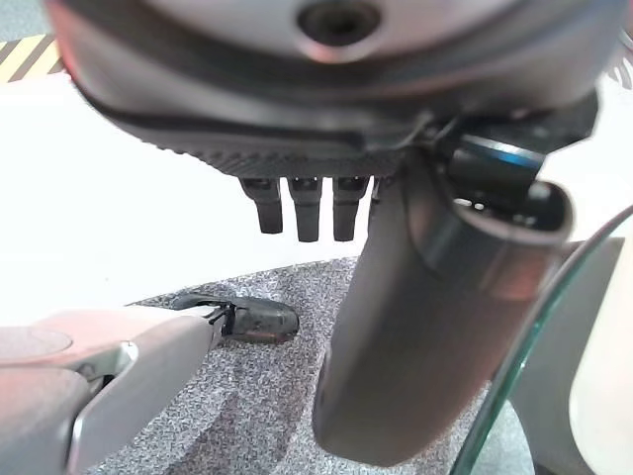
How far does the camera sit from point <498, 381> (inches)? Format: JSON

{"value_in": 7.3}

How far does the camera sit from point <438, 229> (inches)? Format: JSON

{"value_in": 2.1}

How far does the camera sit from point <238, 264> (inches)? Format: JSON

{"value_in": 20.0}

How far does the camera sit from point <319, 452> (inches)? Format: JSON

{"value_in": 19.1}

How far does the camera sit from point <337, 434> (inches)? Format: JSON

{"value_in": 3.6}

